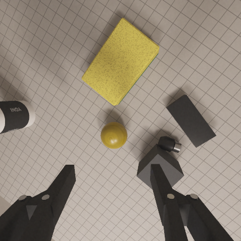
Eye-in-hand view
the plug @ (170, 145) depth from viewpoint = 22.9 cm
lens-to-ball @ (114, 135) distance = 22.2 cm
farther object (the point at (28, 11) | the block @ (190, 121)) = the point at (28, 11)
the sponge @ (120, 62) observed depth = 21.6 cm
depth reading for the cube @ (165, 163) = 20.9 cm
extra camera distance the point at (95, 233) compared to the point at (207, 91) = 8.0 cm
